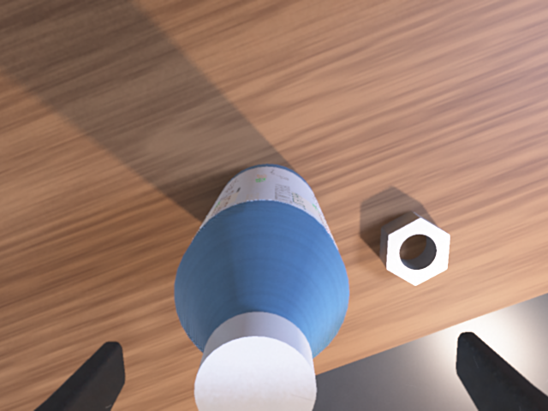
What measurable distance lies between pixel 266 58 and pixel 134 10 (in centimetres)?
8.2

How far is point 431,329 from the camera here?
0.31 m

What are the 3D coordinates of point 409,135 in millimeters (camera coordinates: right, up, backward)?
(87, 45, -281)

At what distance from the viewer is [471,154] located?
0.28 metres

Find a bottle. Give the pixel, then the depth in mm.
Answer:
(262, 281), 133 mm

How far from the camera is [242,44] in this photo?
26.9 cm

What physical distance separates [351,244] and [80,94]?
195 mm

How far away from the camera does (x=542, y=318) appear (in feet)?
1.02

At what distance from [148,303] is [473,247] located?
0.736ft

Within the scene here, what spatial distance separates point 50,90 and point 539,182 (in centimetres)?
31.6

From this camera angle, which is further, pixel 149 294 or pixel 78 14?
pixel 149 294

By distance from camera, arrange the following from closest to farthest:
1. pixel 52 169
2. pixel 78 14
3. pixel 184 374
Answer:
pixel 78 14, pixel 52 169, pixel 184 374

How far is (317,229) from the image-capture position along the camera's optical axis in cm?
16.0

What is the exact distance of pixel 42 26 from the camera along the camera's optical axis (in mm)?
268

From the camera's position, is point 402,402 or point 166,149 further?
point 402,402

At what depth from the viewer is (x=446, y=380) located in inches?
12.67

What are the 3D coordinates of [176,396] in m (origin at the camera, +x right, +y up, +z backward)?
(-0.070, -0.137, -0.322)

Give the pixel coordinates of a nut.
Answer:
(422, 262)

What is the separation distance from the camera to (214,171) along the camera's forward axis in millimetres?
286
